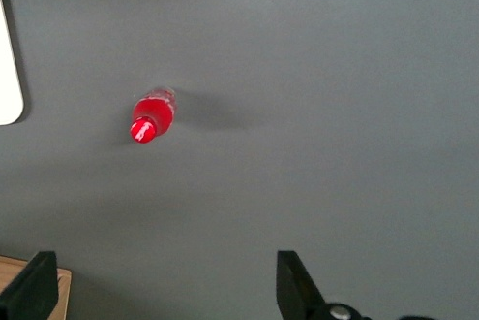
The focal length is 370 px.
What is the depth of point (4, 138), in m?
0.60
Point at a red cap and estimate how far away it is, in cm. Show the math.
Location: (144, 128)
Edge pixels: (134, 121), (152, 139)
Span in pixels = sqrt((152 - 134)^2 + (139 - 121)^2) = 25 px
Real span ≈ 2.7 cm
Depth = focal length * real span / span in pixels = 370 * 2.7 / 25 = 40.0 cm
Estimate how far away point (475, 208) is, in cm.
61.1
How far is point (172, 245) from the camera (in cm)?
64.0
